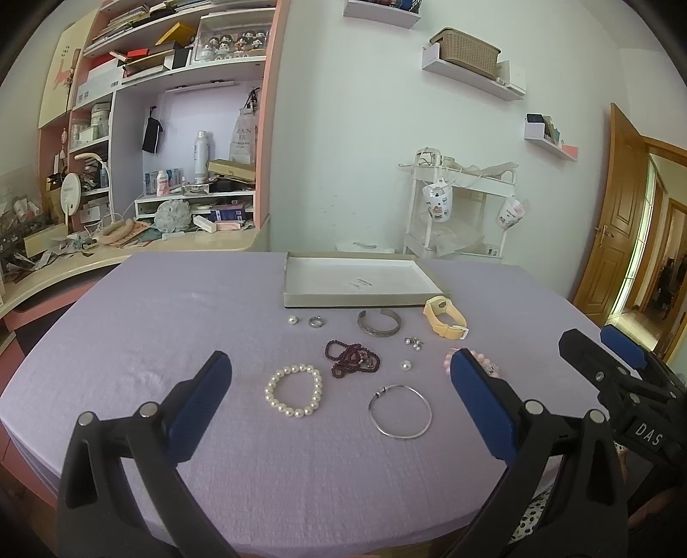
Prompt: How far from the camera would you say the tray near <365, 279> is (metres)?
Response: 0.531 metres

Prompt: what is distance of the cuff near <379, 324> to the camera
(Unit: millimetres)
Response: 401 millimetres

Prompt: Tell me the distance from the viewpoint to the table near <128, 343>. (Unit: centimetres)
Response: 27.9 centimetres

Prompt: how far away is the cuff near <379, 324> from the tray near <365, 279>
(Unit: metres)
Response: 0.148 metres

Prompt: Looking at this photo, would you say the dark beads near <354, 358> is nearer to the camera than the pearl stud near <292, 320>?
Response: yes

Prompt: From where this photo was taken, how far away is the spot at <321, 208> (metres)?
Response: 1.076 metres

